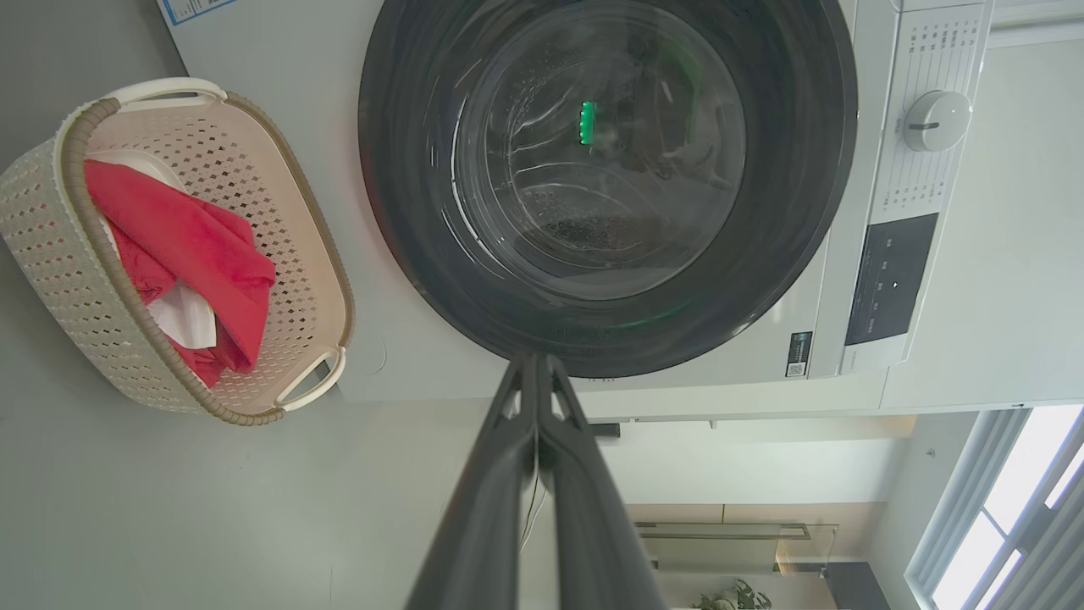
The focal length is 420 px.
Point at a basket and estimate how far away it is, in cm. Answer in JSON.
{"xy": [201, 141], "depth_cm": 38.8}
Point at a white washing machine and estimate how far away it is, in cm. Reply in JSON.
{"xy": [630, 180], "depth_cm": 44.8}
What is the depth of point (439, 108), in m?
0.398
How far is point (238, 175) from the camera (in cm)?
41.9
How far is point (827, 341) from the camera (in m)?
0.456
